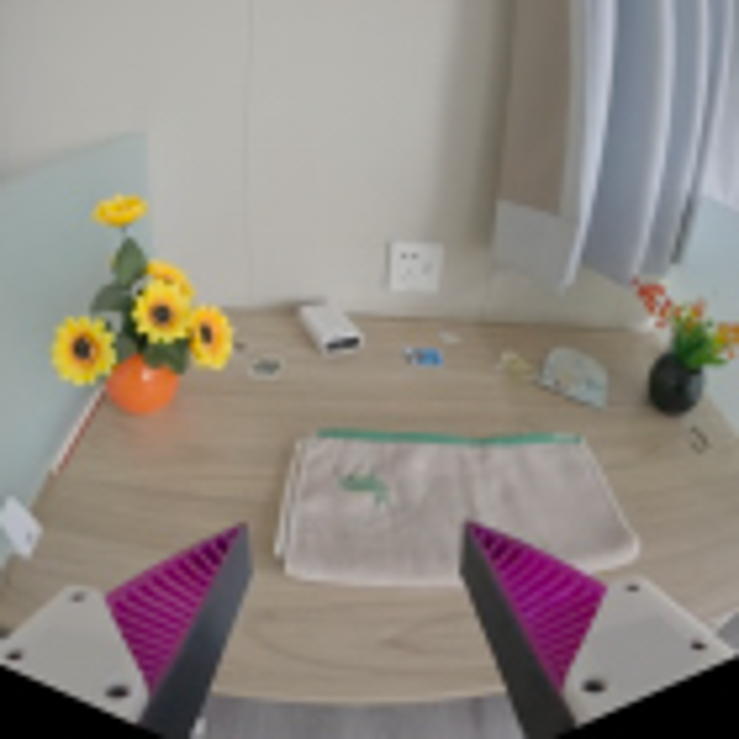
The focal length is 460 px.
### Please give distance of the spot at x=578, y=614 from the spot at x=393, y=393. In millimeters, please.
Roughly 540 mm.

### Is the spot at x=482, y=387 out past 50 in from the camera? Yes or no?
No.

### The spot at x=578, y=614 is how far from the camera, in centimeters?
Approximately 9.2 cm.

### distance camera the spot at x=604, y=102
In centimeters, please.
Roughly 48.4 cm from the viewpoint.

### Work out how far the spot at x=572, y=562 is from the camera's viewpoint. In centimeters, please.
It's 39.7 cm away.

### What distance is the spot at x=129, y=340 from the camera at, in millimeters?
Close to 454 mm.

